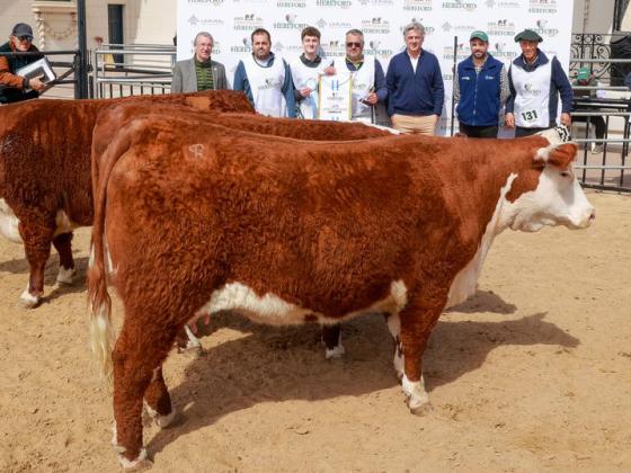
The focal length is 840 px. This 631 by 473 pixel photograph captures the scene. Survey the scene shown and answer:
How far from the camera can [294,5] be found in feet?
34.1

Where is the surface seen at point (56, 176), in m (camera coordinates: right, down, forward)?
(-2.03, -0.47, 6.64)

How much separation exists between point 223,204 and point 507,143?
1911 millimetres

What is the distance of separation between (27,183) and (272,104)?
3371mm

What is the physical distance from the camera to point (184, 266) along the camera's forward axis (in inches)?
162

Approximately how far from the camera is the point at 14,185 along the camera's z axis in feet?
21.8

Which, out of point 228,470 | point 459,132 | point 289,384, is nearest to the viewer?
point 228,470

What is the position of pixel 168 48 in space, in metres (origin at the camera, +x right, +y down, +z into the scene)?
(-2.80, -3.57, 16.08)

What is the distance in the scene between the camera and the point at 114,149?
4300 millimetres

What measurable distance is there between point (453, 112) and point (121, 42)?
938 inches

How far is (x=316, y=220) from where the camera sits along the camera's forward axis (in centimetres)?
433

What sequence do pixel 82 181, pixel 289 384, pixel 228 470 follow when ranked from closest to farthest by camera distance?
1. pixel 228 470
2. pixel 289 384
3. pixel 82 181

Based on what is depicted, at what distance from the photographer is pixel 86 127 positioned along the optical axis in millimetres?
6677

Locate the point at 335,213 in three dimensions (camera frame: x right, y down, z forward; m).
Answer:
(0.10, -0.12, 4.37)

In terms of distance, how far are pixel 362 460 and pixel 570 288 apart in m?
3.44

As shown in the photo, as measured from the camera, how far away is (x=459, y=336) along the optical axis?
6.17 m

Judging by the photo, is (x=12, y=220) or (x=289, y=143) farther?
(x=12, y=220)

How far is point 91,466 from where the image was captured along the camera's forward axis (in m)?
4.37

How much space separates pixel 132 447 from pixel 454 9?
7.67 metres

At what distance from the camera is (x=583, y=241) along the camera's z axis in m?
8.65

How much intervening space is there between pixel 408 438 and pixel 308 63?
19.3 ft

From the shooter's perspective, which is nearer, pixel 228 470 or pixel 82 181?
pixel 228 470

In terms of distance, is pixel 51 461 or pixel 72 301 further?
pixel 72 301
